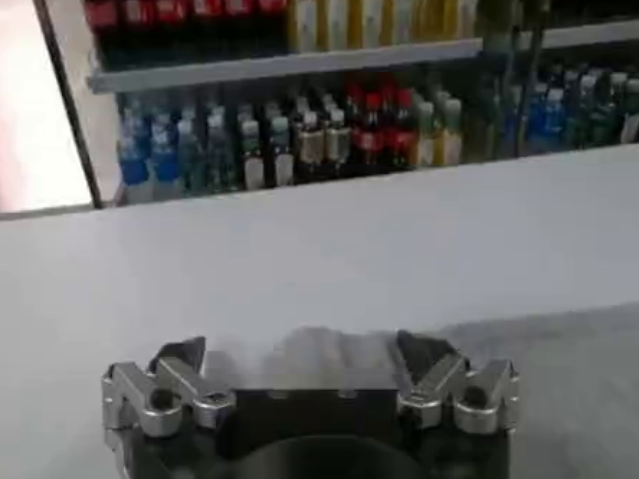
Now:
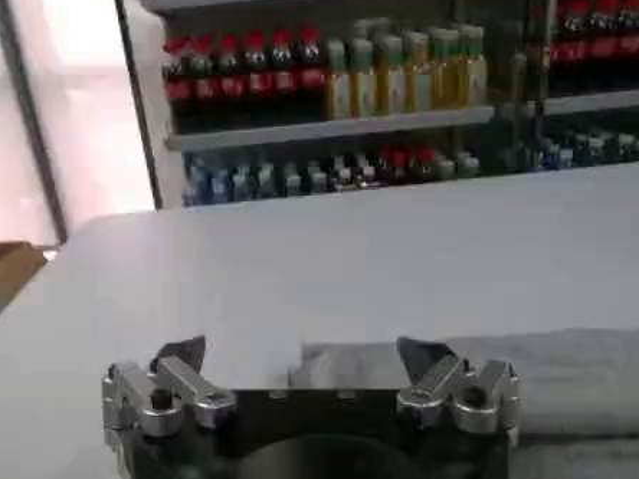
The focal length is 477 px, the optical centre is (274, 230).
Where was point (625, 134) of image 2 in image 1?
[617, 73]
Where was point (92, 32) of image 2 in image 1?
out of view
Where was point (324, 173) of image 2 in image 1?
[285, 118]
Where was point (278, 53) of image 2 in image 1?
out of view
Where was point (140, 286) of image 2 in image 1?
[8, 417]
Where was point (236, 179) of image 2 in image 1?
[181, 126]
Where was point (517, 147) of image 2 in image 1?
[508, 88]
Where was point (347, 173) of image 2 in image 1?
[313, 118]
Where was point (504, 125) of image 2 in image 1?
[494, 61]
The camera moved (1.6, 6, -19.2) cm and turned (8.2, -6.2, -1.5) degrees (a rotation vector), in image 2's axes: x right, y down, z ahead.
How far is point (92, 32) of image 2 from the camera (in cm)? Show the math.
In image 1: out of view, so can't triangulate
Depth: about 182.2 cm
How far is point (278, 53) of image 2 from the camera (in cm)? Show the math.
In image 1: out of view, so can't triangulate
Depth: about 124.3 cm
